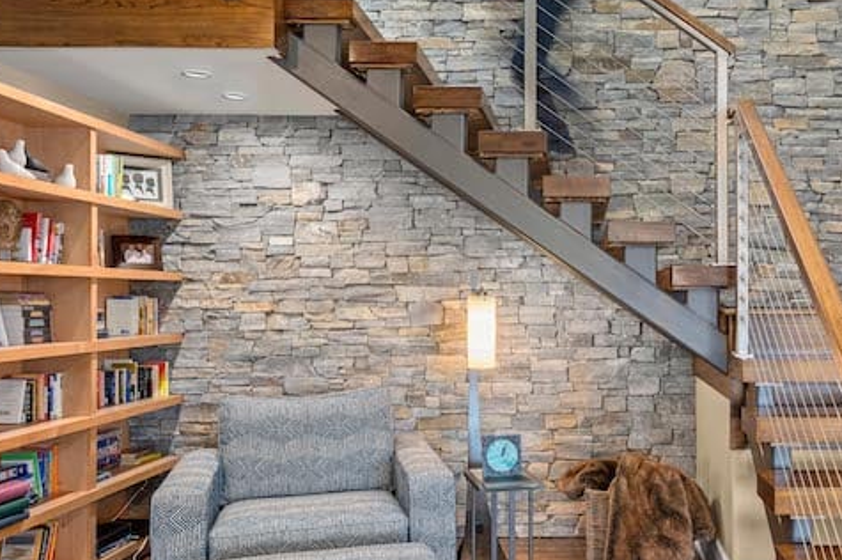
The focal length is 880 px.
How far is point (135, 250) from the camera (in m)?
4.250
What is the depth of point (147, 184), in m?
4.312
